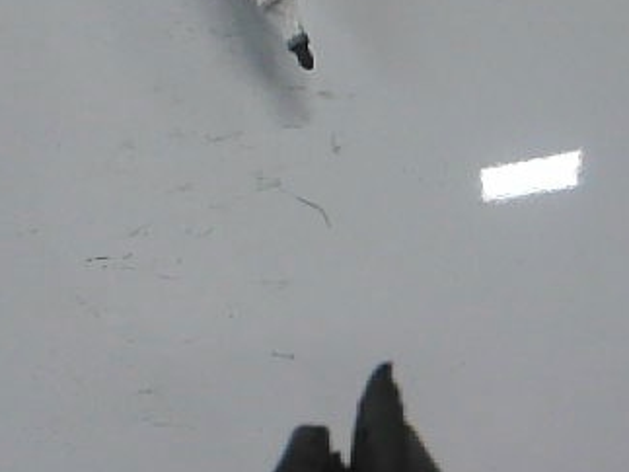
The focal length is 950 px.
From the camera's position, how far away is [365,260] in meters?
0.32

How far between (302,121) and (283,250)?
0.04 metres

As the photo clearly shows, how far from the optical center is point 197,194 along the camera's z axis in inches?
12.73

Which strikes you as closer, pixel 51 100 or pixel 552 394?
pixel 552 394

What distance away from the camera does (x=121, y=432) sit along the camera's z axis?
32.2 cm

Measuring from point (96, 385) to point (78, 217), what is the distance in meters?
0.06

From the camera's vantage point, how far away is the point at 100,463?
0.32 metres

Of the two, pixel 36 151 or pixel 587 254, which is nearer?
pixel 587 254

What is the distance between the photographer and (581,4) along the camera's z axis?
12.16 inches

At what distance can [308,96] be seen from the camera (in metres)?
0.32

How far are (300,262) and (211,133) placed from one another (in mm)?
53

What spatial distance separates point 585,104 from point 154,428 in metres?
0.18

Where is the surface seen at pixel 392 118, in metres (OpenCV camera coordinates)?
(0.026, -0.039, 0.316)

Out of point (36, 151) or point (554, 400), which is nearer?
point (554, 400)

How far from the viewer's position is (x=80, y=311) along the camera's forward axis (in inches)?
12.84

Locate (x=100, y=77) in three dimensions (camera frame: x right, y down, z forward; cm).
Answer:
(-7.2, -5.3, 32.9)

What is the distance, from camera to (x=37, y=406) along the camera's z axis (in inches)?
12.83

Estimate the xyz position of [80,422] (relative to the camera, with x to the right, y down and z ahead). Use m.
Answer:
(-0.078, 0.063, 0.324)

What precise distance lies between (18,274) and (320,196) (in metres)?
0.11

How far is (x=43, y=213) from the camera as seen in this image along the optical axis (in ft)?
1.08
